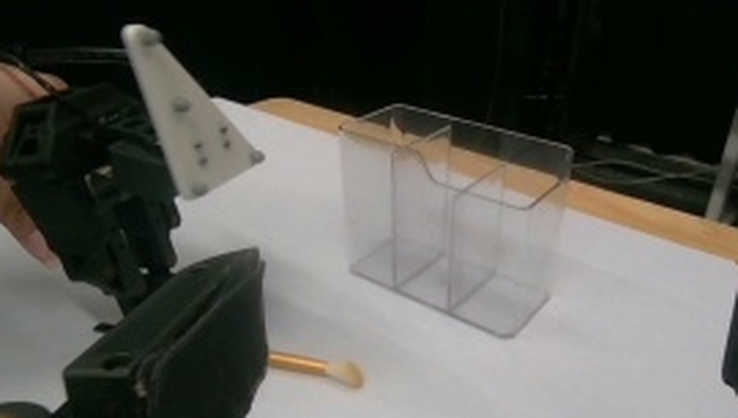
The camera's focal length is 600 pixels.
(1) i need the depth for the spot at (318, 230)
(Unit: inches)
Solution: ~18.1in
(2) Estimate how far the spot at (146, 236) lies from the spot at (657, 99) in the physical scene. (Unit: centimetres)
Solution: ~211.8cm
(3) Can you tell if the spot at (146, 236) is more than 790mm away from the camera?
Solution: no
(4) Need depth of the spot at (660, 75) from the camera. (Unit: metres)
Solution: ~2.017m
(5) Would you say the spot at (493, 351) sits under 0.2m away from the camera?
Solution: no
